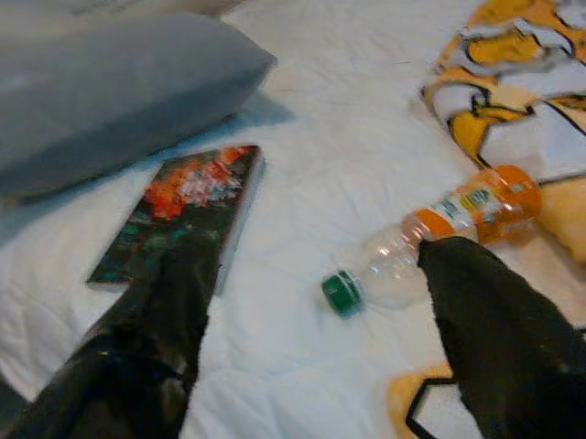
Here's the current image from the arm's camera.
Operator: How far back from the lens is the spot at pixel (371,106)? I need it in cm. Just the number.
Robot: 50.5
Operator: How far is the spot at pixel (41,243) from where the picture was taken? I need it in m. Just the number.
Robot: 0.422
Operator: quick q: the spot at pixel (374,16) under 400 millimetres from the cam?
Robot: no
